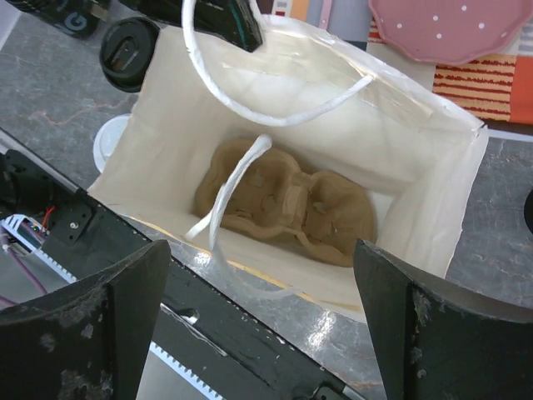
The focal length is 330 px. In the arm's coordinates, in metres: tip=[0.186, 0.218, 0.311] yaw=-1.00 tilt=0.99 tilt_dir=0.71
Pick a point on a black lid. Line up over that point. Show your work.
Black lid: pixel (128, 43)
Where the gripper would land: (302, 241)
Offset right in the picture ≈ -0.193 m
Offset up in the picture ≈ 0.230 m
Picture right, in the arm's axes = (cos(yaw), sin(yaw)) = (cos(-1.00), sin(-1.00)) = (0.540, -0.841)
Picture up, in the arm's axes = (-sin(yaw), cos(yaw)) = (0.841, 0.540)
Move = offset right · picture right + offset up · picture up = -0.193 · (0.540, -0.841) + 0.230 · (0.841, 0.540) = (0.089, 0.287) m
Goal = tip + move = (0.186, 0.218) + (0.089, 0.287) = (0.275, 0.505) m
Length of the move = √(0.089² + 0.287²) = 0.300 m
Lined up before moving (within 0.02 m)? 0.300 ≥ 0.02, so no
